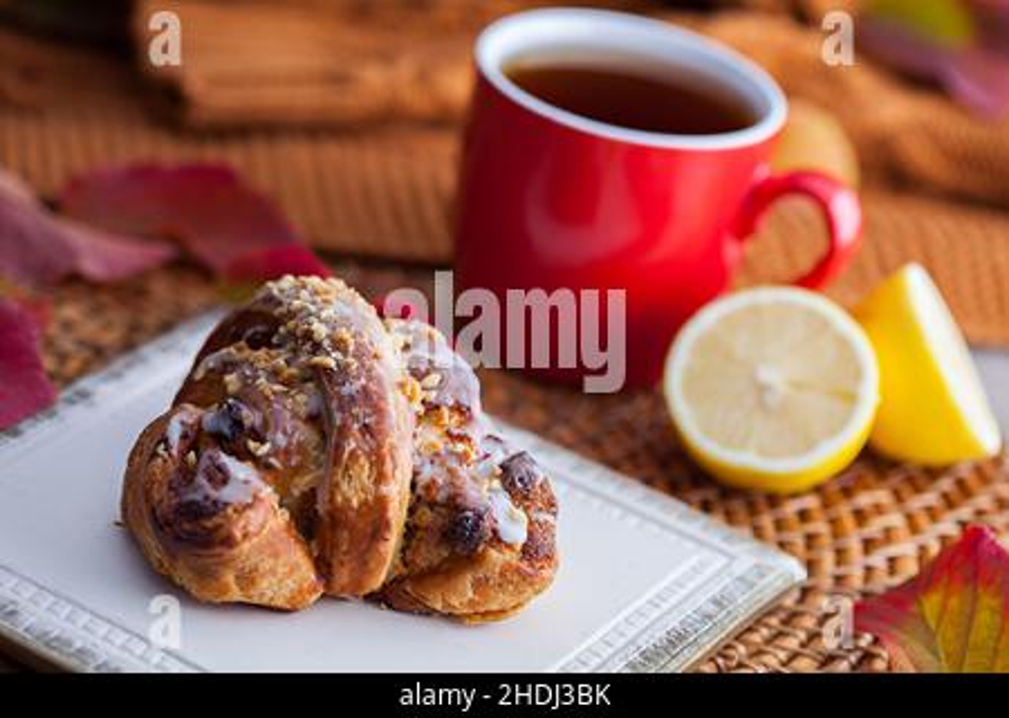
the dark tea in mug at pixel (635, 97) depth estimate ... 77.5 centimetres
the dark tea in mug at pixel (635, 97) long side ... 7.4 centimetres
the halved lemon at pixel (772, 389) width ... 5.8 centimetres
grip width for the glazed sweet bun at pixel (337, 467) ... 9.3 centimetres
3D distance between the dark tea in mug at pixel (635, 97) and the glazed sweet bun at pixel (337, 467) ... 22.3 centimetres
